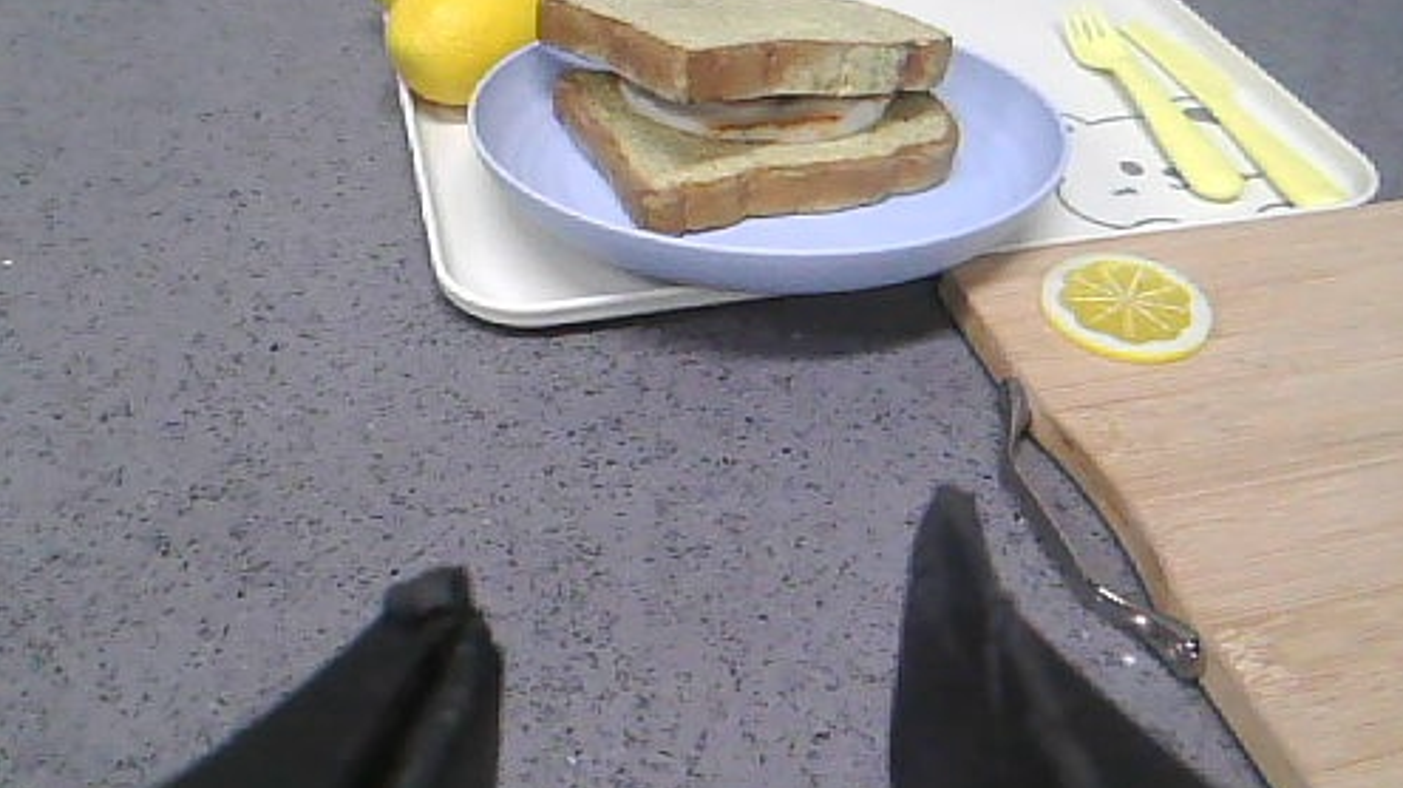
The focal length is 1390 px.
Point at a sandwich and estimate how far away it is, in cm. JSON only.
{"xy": [752, 92], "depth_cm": 47.9}
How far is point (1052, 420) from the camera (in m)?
0.434
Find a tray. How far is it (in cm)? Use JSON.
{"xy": [460, 231], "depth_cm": 52.2}
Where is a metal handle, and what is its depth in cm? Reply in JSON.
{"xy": [1129, 608], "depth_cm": 38.4}
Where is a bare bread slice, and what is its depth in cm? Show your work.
Pixel: (738, 32)
Endpoints: (562, 49), (951, 42)
Size in pixels = sqrt((951 - 562)**2 + (49 - 42)**2) = 389 px
Real size ~ 14.6 cm
Depth = focal length * real size / size in pixels = 1390 * 14.6 / 389 = 52.2 cm
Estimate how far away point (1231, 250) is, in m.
0.510
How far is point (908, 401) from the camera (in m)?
0.462
